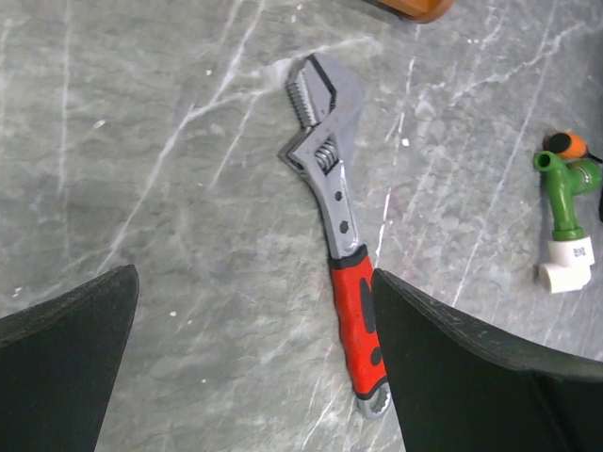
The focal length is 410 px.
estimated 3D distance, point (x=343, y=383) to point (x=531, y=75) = 36 cm.
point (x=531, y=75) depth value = 43 cm.
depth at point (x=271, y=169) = 24 cm.
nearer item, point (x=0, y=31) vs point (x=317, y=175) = Point (x=0, y=31).
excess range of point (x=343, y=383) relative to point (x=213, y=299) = 7 cm.
